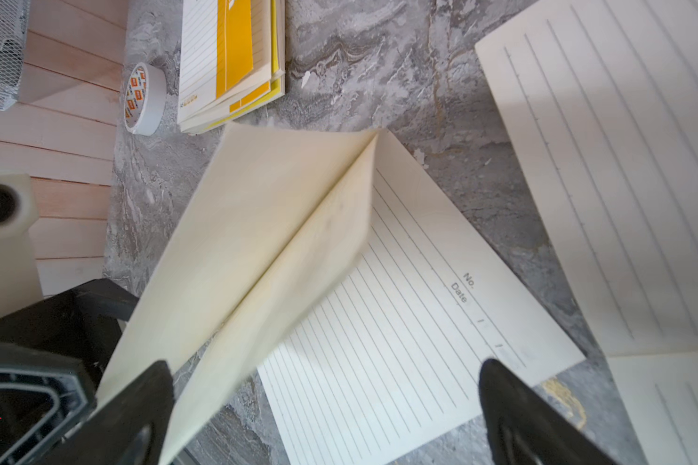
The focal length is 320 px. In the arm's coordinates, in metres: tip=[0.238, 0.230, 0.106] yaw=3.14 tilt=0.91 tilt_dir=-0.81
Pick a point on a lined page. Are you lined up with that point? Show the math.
Lined page: pixel (407, 313)
Going straight down, the gripper lands at: (451, 325)
Gap right in the picture: about -0.025 m
Gap up in the picture: about 0.002 m
Picture right, in the arm's axes = (cos(yaw), sin(yaw)) = (cos(3.14), sin(3.14)) = (-1.000, 0.002)
Picture up, in the arm's axes = (-sin(yaw), cos(yaw)) = (-0.002, -1.000)
Move = gap right * picture right + gap up * picture up = -0.025 * (-1.000, 0.002) + 0.002 * (-0.002, -1.000) = (0.025, -0.002) m
Goal = tip + move = (0.238, 0.230) + (0.025, -0.002) = (0.263, 0.228) m
Length of the move = sqrt(0.025^2 + (-0.002)^2) = 0.025 m
Lined up (within 0.02 m)? 0.025 >= 0.02, so no
